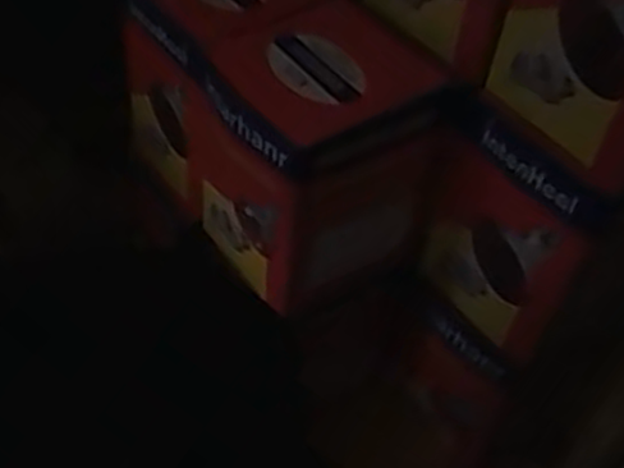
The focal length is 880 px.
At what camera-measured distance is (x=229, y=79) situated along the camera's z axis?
1.910ft

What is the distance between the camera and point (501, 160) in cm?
59.7

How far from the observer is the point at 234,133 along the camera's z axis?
592 mm

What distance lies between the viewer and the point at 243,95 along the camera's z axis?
1.883 feet

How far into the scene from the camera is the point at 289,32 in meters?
0.62

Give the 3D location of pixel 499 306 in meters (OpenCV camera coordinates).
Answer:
(0.131, 0.053, 0.651)

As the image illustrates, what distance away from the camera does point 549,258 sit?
0.61 metres

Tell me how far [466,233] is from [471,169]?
5.1cm

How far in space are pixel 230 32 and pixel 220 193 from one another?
0.372ft

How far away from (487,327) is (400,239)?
9.4cm

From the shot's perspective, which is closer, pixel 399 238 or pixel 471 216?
pixel 471 216

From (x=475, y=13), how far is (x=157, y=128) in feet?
0.89

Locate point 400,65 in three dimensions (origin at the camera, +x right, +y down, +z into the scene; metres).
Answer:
(0.056, -0.110, 0.612)

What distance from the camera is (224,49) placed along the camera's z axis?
0.60 m

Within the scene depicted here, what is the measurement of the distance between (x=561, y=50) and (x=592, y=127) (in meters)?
0.05

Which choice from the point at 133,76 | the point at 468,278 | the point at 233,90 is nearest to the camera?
the point at 233,90

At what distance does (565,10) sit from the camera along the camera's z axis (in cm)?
52.5

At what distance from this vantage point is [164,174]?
745 mm

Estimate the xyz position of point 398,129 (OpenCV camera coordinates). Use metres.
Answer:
(0.053, -0.065, 0.585)

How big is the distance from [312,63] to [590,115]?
17.4cm

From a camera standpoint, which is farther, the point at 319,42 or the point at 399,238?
the point at 399,238

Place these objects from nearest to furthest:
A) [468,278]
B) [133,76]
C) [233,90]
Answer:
[233,90], [468,278], [133,76]
